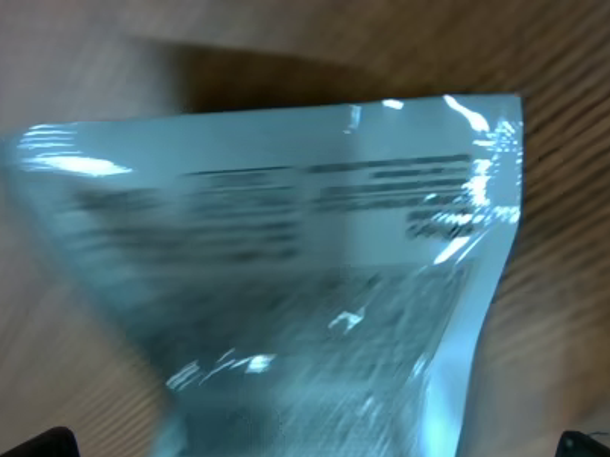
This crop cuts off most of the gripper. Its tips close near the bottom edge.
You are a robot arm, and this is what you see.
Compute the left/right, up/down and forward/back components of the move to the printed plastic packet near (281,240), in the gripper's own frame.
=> left 0.6 cm, up 4.1 cm, forward 0.8 cm
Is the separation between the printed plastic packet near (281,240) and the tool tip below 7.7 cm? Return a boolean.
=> true
